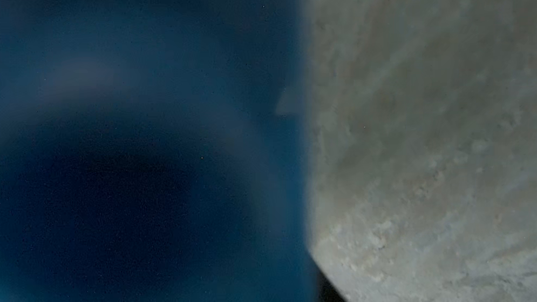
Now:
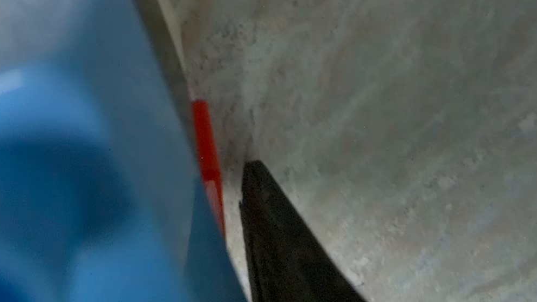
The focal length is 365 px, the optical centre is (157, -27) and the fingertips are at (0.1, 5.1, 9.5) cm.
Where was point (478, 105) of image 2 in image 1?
[523, 63]
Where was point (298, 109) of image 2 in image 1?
[335, 64]
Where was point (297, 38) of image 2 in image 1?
out of view
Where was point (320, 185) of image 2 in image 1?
[350, 146]
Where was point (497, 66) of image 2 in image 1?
out of view
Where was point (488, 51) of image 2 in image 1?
out of view
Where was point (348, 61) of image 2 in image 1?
[393, 13]
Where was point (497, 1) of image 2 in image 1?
out of view
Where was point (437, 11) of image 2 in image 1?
out of view
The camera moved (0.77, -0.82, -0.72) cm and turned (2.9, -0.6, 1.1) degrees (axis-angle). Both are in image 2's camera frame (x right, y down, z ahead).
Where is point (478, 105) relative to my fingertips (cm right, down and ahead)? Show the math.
Same point in image 1: (523, 63)
Lens distortion: small
Corrected for the turn = (523, 63) rotated by (-2.9, 0.6, -1.1) degrees = (538, 77)
Shift in x = 538 - 478 = 60 px
Pixels from centre = 538 - 157 = 381 px
Depth = (focal length * move right - pixels from centre * move ahead) / shift = (365 * 0.77 - 381 * (-0.72)) / 60 = (281.05 - (-274.32)) / 60 = 555.37 / 60 = 9.3 cm
Right of the camera: about 8.2 cm
Down from the camera: about 3.1 cm
Offset = (right, down, depth) - fingertips = (8.2, 3.1, 9.3) - (0.1, 5.1, 9.5) = (8.1, -2.0, -0.2) cm
Between the fingers? no
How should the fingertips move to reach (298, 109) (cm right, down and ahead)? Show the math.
Same point in image 1: (335, 64)
Lens distortion: small
Corrected for the turn = (335, 64) rotated by (-2.9, 0.6, -1.1) degrees = (344, 81)
Shift in x = 344 - 298 = 46 px
Pixels from centre = 344 - 157 = 187 px
Depth = (focal length * move right - pixels from centre * move ahead) / shift = (365 * 0.77 - 187 * (-0.72)) / 46 = (281.05 - (-134.64)) / 46 = 415.69 / 46 = 9.0 cm
Right of the camera: about 3.5 cm
Down from the camera: about 3.1 cm
Offset = (right, down, depth) - fingertips = (3.5, 3.1, 9.0) - (0.1, 5.1, 9.5) = (3.4, -2.0, -0.5) cm
Between the fingers? no
